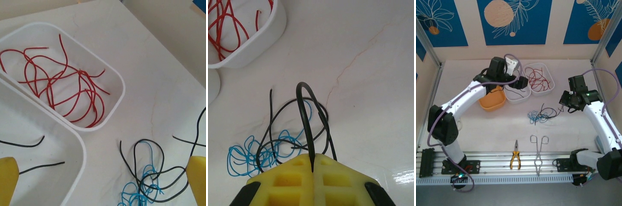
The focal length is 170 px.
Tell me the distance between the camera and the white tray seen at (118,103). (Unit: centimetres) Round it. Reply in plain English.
Roughly 33 centimetres.
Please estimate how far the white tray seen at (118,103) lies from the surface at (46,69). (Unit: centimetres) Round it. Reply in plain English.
Around 18 centimetres, point to point.
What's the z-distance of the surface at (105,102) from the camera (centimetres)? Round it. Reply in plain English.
About 39 centimetres from the camera.
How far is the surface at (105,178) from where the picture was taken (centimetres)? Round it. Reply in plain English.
It's about 32 centimetres away.
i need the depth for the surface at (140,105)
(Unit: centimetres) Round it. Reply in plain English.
Estimated at 43 centimetres.
